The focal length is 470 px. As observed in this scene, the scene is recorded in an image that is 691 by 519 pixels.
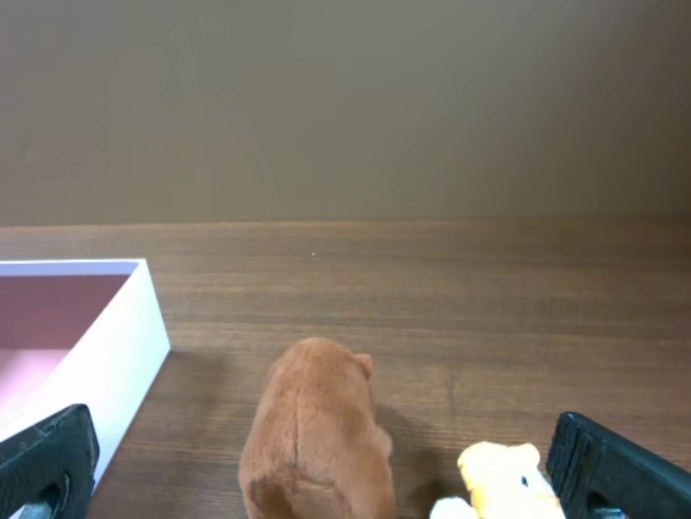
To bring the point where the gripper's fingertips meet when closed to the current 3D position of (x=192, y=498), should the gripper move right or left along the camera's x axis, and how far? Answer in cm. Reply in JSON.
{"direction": "left", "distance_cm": 9.1}

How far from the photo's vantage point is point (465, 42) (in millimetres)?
524

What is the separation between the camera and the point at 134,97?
22.32 inches

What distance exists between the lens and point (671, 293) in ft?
1.53

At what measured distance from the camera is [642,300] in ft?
1.50

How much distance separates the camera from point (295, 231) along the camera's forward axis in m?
0.61

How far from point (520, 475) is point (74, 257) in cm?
55.6

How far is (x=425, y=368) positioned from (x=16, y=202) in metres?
0.62

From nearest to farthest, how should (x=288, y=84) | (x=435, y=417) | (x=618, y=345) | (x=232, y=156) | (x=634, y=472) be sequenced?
(x=634, y=472), (x=435, y=417), (x=618, y=345), (x=288, y=84), (x=232, y=156)

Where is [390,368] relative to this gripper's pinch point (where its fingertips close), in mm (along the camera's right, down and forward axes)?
(40, 54, 286)

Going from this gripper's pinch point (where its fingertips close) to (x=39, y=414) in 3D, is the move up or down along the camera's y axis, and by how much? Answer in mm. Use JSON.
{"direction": "down", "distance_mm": 42}

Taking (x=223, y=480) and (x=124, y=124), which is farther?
(x=124, y=124)

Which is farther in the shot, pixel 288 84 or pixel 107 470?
pixel 288 84

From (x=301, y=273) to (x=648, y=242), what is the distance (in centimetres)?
40.9

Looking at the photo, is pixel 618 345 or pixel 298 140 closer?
pixel 618 345

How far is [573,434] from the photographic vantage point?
3.48 inches

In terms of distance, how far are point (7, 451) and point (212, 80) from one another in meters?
0.55

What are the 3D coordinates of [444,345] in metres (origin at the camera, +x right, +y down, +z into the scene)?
(0.084, 0.074, 0.405)

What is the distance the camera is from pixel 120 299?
0.31 meters

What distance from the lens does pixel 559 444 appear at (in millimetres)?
94

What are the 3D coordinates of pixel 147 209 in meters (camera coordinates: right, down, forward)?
(-0.278, -0.070, 0.645)

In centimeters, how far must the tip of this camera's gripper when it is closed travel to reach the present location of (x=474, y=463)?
18.7

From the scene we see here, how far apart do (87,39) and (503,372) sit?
0.57m

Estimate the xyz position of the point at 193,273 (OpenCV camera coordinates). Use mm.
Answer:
(-173, 15, 526)

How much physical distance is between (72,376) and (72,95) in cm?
45.4

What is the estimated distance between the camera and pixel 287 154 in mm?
598

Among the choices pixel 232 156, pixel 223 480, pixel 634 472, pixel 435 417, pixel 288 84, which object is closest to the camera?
pixel 634 472
